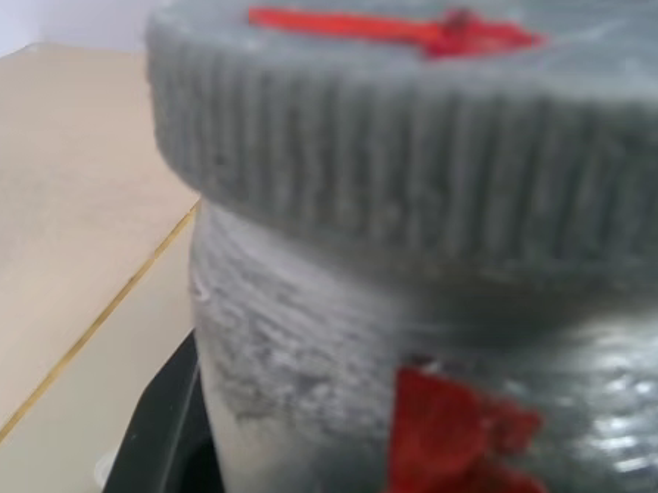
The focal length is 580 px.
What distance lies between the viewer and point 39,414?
0.253 m

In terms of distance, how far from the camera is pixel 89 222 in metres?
0.375

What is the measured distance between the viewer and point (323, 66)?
0.166 ft

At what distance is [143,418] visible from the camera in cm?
6.8

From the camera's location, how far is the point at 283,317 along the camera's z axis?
62 mm

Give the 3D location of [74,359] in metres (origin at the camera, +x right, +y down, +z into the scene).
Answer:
(-0.120, 0.054, 0.278)

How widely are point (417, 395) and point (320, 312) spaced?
0.042 feet

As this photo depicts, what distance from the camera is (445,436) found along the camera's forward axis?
0.185 feet

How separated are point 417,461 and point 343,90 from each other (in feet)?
0.118

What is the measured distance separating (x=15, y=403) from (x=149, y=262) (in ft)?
0.351

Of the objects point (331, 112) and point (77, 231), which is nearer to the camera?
point (331, 112)

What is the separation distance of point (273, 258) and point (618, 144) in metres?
0.034

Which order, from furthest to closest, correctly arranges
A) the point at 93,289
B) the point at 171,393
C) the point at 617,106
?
the point at 93,289 > the point at 171,393 > the point at 617,106

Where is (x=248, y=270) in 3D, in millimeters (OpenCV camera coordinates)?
(-9, 3, 64)

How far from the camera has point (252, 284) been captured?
0.208ft

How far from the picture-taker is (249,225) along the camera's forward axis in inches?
2.45

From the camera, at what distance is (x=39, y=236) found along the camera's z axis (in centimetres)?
36.2

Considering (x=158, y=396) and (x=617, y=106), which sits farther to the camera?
(x=158, y=396)

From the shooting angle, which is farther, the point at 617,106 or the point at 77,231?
the point at 77,231

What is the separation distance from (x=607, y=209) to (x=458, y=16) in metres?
0.030

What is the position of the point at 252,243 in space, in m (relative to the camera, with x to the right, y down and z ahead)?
(-0.008, 0.000, 0.063)

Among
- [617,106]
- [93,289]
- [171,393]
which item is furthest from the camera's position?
[93,289]

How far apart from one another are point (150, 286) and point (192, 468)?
0.896 ft
